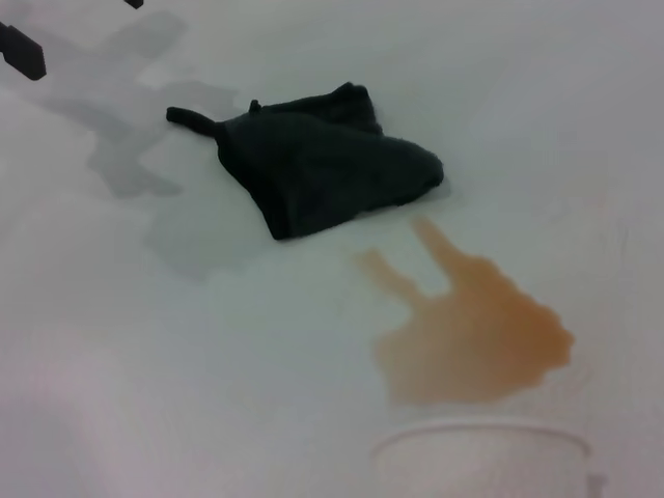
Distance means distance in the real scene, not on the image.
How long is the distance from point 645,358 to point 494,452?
76 mm

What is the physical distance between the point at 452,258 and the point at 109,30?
1.148 ft

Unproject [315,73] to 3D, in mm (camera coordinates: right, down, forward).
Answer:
(-15, -120, 423)

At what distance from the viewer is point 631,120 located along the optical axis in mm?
351

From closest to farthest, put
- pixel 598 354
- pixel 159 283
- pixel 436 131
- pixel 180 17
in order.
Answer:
pixel 598 354, pixel 159 283, pixel 436 131, pixel 180 17

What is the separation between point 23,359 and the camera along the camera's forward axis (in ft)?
1.006

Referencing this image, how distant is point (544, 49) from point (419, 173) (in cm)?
14.9

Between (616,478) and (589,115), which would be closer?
(616,478)

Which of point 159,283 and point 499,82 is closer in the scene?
point 159,283

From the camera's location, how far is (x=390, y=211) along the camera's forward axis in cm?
33.3

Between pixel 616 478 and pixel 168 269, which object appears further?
pixel 168 269

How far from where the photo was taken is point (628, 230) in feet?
0.997

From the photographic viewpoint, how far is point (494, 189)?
1.094ft

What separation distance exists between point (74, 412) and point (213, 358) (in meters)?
0.065

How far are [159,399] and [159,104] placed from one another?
0.736 feet

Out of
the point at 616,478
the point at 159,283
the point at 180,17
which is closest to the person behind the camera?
the point at 616,478

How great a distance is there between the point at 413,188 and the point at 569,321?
0.100m

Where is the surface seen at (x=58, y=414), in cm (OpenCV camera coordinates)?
(-12.5, 7.3, 28.4)

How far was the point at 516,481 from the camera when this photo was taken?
23.7 cm

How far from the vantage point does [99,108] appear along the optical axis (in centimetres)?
43.3

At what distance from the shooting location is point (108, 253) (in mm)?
343

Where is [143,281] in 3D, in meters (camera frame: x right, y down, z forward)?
(-0.101, 0.016, 0.327)

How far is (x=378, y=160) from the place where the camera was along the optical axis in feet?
1.076
